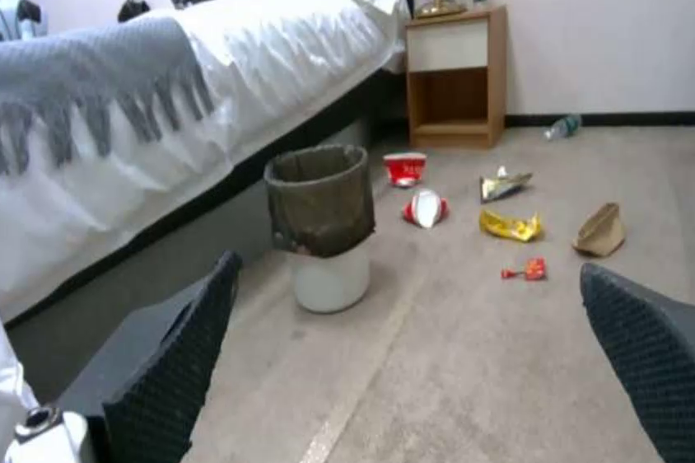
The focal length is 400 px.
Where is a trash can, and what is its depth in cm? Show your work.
Position in the image: (321, 207)
Edges: (273, 236), (374, 222)
Span in the image = √((374 − 273)² + (236 − 222)²) = 102 px
Real span ≈ 23.6 cm
Depth = focal length × real span / span in the image = 400 × 23.6 / 102 = 92.5 cm
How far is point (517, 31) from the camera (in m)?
1.843
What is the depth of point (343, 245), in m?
0.920
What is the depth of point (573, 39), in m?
1.760
